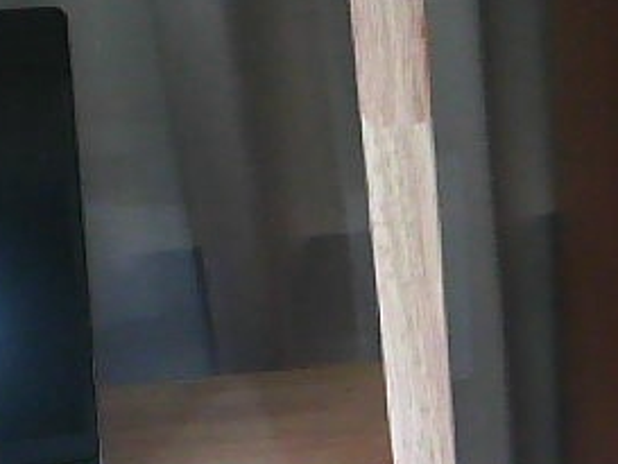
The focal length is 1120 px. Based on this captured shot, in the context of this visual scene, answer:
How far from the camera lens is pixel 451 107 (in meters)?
0.700

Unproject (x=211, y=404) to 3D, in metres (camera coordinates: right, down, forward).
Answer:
(-0.051, 0.092, 0.600)

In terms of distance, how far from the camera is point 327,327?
2.313ft

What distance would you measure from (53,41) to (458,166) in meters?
0.270

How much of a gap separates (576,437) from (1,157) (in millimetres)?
416

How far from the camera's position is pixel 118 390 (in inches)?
24.94

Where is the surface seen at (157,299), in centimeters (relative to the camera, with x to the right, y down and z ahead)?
(-9.0, 4.2, 69.0)

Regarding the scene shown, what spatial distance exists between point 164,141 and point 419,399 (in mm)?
398

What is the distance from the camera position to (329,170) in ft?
2.276

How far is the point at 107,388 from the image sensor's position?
635 millimetres

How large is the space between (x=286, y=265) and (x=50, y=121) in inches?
8.00

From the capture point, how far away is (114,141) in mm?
668

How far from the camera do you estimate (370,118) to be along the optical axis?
0.923ft

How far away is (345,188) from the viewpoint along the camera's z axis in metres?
0.697

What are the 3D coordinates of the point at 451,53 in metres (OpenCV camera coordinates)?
(0.088, -0.109, 0.690)

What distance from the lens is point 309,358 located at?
2.316ft
